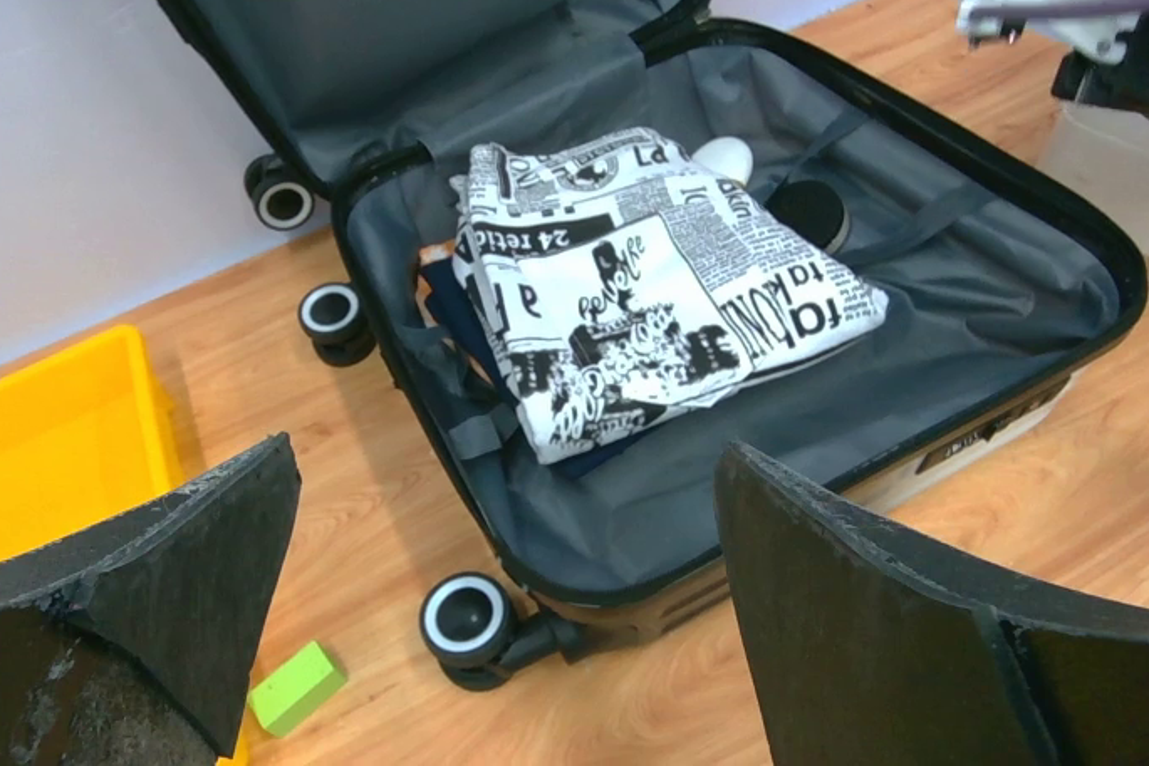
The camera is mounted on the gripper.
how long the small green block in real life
approximately 0.051 meters

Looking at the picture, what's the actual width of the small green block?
approximately 0.033 meters

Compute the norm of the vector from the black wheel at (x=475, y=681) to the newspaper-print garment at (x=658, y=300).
approximately 0.256 meters

